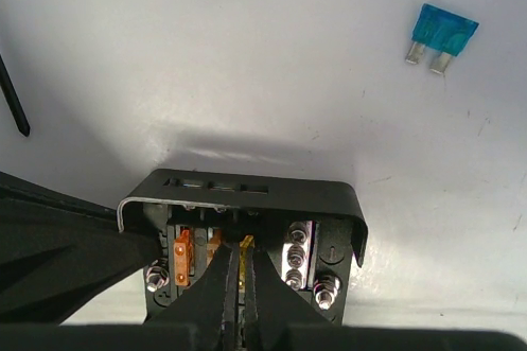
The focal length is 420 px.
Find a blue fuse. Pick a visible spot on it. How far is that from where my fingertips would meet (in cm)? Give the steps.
Where the fingertips would meet: pixel (234, 253), depth ≈ 14.9 cm
Blue fuse: pixel (443, 31), depth ≈ 13.9 cm
Ahead = object depth − fingertip depth = 13.9 − 14.9 = -1.0 cm
Right of the fingertips ≈ 7.1 cm
Down from the fingertips ≈ -7.6 cm
Total distance = √(ahead² + right² + down²) = √((-1.0)² + 7.1² + (-7.6)²) = 10.4 cm
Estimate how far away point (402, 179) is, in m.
0.165
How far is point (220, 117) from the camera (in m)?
0.162
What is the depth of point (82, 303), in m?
0.156
